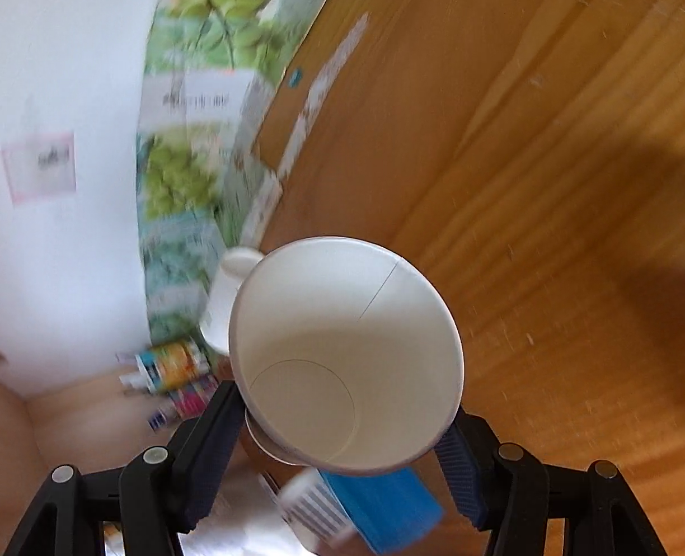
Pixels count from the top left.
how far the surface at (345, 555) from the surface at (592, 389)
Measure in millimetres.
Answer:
489 millimetres
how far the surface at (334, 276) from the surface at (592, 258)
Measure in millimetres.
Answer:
106 millimetres
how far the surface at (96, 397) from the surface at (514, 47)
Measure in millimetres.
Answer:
807 millimetres
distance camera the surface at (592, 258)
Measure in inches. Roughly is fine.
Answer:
5 inches
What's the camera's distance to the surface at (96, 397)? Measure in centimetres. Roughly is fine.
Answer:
55 centimetres
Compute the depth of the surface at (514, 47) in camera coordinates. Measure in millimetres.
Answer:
113 millimetres
